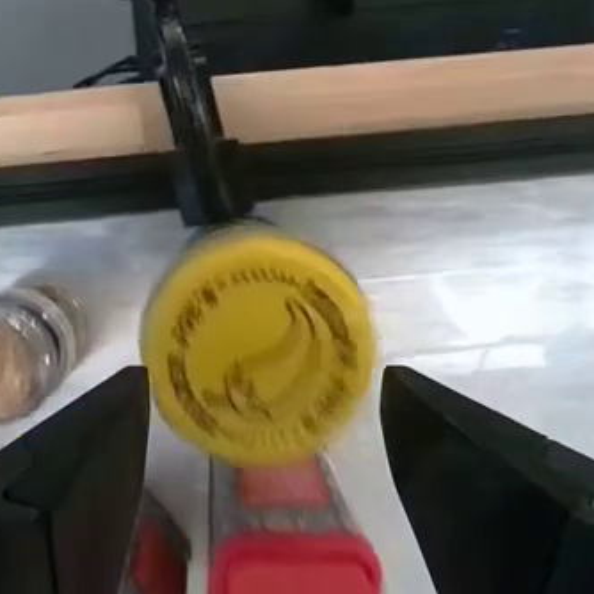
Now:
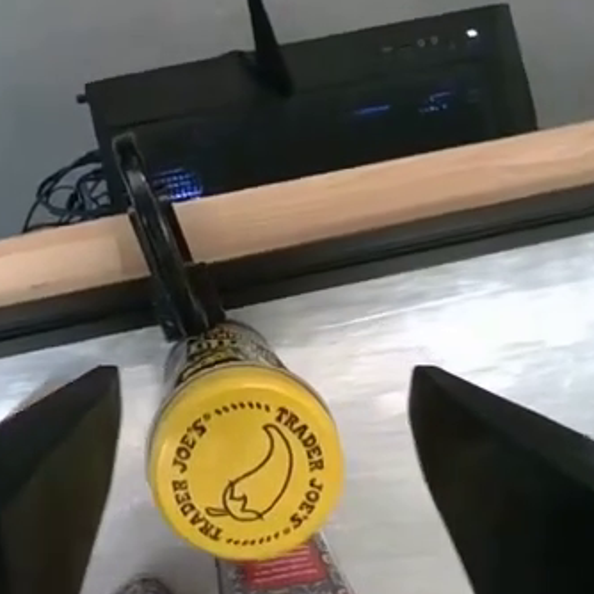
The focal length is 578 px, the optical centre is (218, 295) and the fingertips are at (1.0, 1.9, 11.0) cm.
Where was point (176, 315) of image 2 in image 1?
[198, 198]
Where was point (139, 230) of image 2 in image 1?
[168, 94]
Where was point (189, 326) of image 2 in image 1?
[210, 212]
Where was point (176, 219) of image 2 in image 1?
[212, 91]
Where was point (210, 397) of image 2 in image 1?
[225, 258]
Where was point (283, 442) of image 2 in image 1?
[307, 325]
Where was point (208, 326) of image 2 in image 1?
[233, 214]
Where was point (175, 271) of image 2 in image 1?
[203, 147]
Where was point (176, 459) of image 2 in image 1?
[176, 329]
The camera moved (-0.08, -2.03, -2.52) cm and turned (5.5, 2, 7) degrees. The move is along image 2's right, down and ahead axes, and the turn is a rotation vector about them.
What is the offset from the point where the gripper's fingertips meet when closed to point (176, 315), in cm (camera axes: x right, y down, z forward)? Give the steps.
Match in image 1: (198, 198)
Lens distortion: small
With the camera's turn undone = (198, 198) rotated by (-5.5, -2, -7) degrees = (170, 258)
Shift in y = 258 - 315 = -57 px
Pixels from centre = 258 - 295 = -37 px
Depth = (focal length × move down - pixels from centre × move ahead) / shift = (578 × (-2.03) - (-37) × (-2.52)) / (-57) = (-1173.34 - 93.24) / (-57) = -1266.58 / (-57) = 22.2 cm
Right of the camera = (x - centre x) × depth / focal length = (176 - 218) × 22.2 / 578 = -1.6 cm
Down from the camera = (y - centre y) × depth / focal length = (315 - 295) × 22.2 / 578 = 0.8 cm
Offset = (right, down, depth) - fingertips = (-1.6, 0.8, 22.2) - (1.0, 1.9, 11.0) = (-2.6, -1.1, 11.2) cm
If I closed now, would that point be between the fingertips? no
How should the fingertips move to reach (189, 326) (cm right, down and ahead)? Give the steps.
Match in image 1: (210, 212)
Lens distortion: small
With the camera's turn undone = (210, 212) rotated by (-5.5, -2, -7) degrees = (183, 271)
Shift in y = 271 - 326 = -55 px
Pixels from centre = 271 - 295 = -24 px
Depth = (focal length × move down - pixels from centre × move ahead) / shift = (578 × (-2.03) - (-24) × (-2.52)) / (-55) = (-1173.34 - 60.48) / (-55) = -1233.82 / (-55) = 22.4 cm
Right of the camera = (x - centre x) × depth / focal length = (189 - 218) × 22.4 / 578 = -1.1 cm
Down from the camera = (y - centre y) × depth / focal length = (326 - 295) × 22.4 / 578 = 1.2 cm
Offset = (right, down, depth) - fingertips = (-1.1, 1.2, 22.4) - (1.0, 1.9, 11.0) = (-2.1, -0.7, 11.4) cm
If I closed now, would that point be between the fingertips? no
